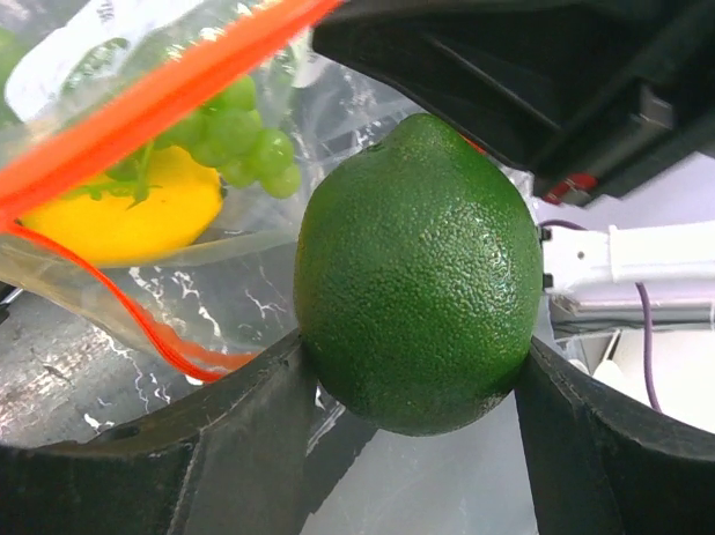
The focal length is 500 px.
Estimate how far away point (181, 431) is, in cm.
7.3
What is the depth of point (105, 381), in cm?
31.3
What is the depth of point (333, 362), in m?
0.116
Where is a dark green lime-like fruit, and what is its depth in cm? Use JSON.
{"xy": [418, 272], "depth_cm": 10.7}
